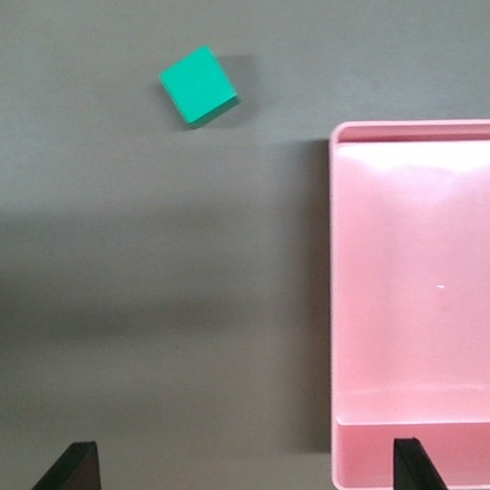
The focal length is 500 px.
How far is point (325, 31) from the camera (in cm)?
46.1
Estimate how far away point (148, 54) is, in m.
0.466
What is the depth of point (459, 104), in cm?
47.3
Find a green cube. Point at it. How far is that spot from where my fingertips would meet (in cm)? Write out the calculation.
Where the fingertips would meet: at (246, 446), depth ~ 16.4 cm
Green cube: at (197, 84), depth ~ 42.2 cm
Forward = object depth - fingertip depth = 42.2 - 16.4 = 25.8 cm
Right of the fingertips ~ -5.9 cm
Down from the fingertips ~ -21.2 cm
Total distance = sqrt(forward**2 + right**2 + down**2) = sqrt(25.8**2 + (-5.9)**2 + (-21.2)**2) = 33.9 cm
